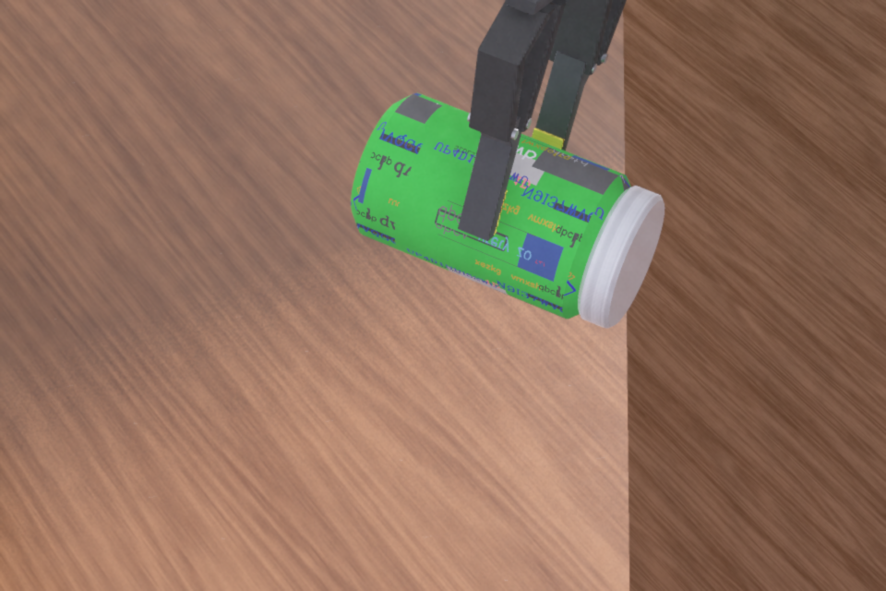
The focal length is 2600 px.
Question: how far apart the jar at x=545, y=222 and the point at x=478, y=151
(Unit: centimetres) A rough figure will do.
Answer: I get 4 cm.

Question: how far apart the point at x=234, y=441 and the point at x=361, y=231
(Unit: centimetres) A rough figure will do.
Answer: I get 126 cm.

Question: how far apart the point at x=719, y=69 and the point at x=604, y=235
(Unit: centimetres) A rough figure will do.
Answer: I get 27 cm.

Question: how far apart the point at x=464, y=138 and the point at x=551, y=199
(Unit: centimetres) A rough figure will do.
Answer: I get 5 cm.

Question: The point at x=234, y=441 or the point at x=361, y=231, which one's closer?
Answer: The point at x=361, y=231 is closer.

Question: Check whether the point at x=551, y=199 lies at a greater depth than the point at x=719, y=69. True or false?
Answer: false

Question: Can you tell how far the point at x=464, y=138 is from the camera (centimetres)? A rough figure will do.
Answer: 114 cm or so.

